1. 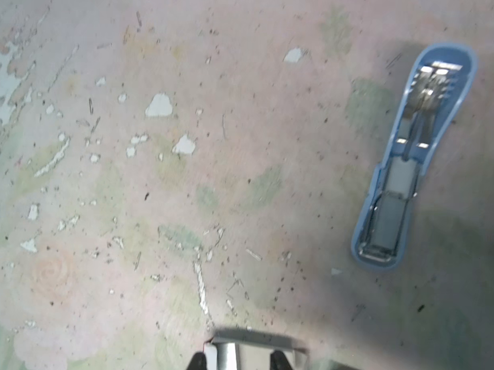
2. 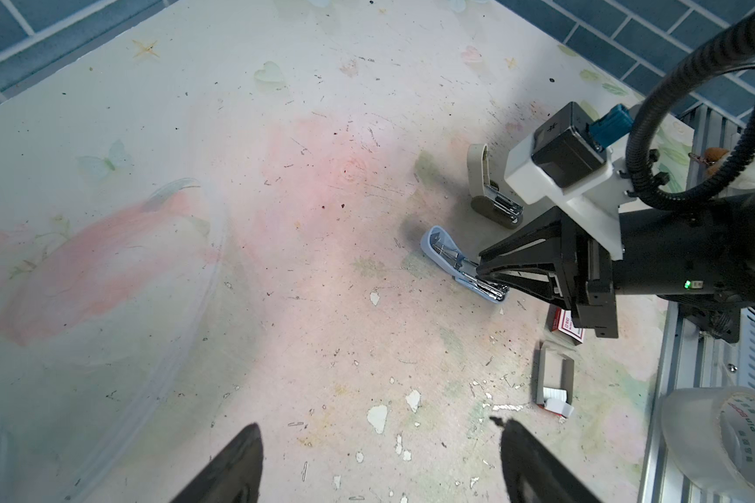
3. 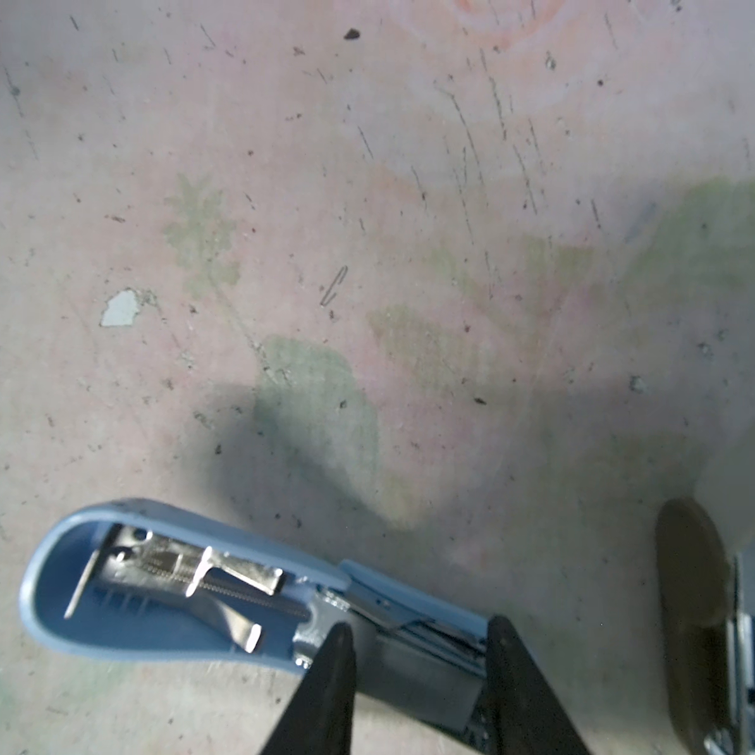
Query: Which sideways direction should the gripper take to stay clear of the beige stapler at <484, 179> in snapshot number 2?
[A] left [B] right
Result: A
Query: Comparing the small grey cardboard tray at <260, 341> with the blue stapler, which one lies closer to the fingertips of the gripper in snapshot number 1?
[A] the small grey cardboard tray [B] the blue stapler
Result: A
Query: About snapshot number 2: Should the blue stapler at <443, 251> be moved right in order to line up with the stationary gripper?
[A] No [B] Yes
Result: A
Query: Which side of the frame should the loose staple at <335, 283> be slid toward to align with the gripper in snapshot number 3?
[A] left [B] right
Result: B
